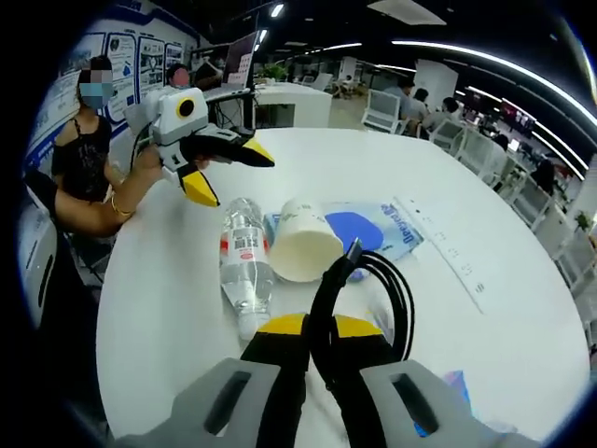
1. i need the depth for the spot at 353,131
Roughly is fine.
Close to 74 cm.
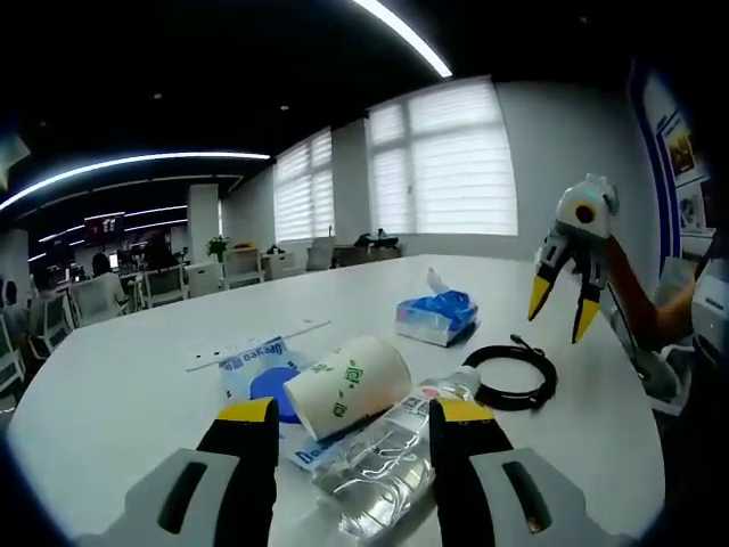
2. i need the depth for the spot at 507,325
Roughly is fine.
Close to 40 cm.
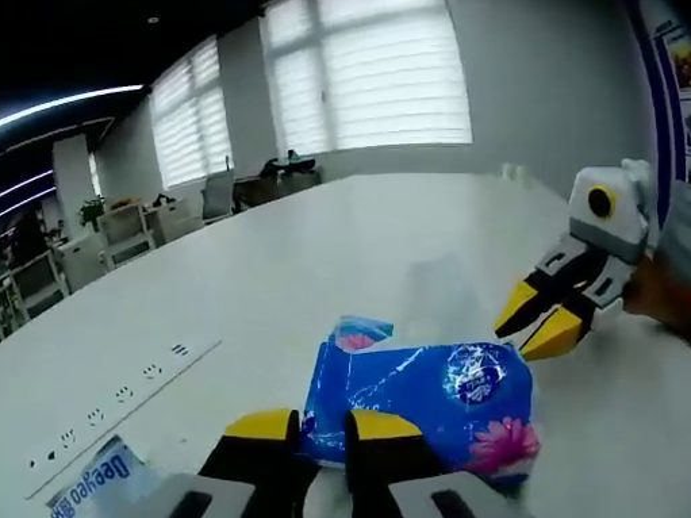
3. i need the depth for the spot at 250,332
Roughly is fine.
Close to 30 cm.
